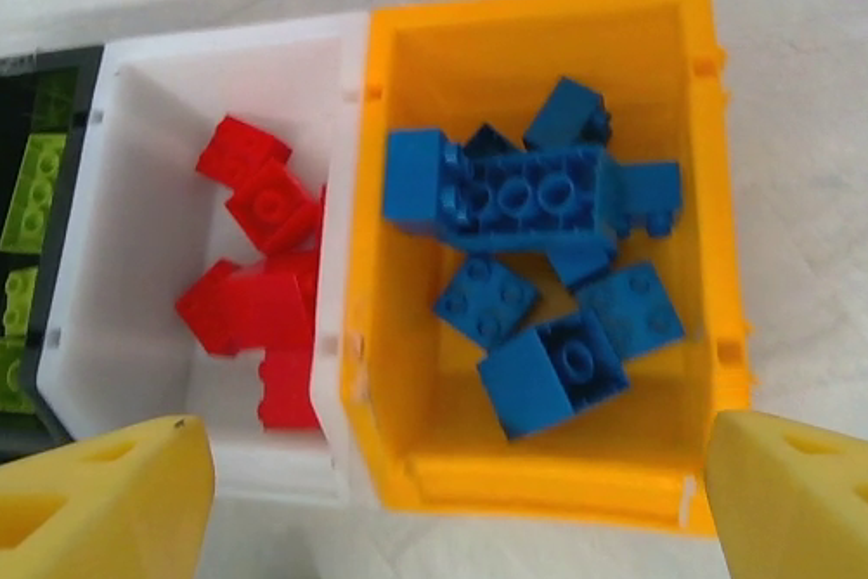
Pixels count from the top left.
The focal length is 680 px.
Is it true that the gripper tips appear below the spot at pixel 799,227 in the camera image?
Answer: Yes.
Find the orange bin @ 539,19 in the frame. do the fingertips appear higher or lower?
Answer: The fingertips are lower in the frame.
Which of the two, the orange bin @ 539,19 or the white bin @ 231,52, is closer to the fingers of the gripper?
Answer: It's the orange bin.
